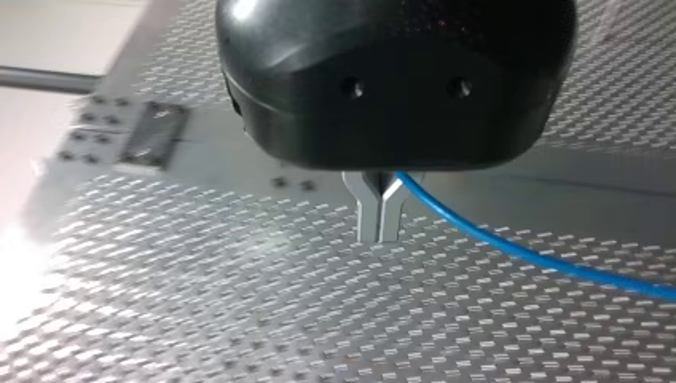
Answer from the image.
1. The point at (142, 51) closer than the point at (55, 355)? True or false?
False.
2. Tell me the distance between the camera and the point at (190, 29). (in millimetres) Leave out the unit.
668
3. Identify the one closer to the camera: the point at (40, 142) or the point at (542, 351).
point at (542, 351)
4. What is the depth value of the point at (601, 305), in millimetres? Leave out the unit.
432
5. what's the real distance the point at (142, 51) to the point at (40, 142)
(in millimetres) Leave out the unit.
172
6. What distance separates the point at (161, 233) from the camera, in millimetres? Leave out the unit.
478
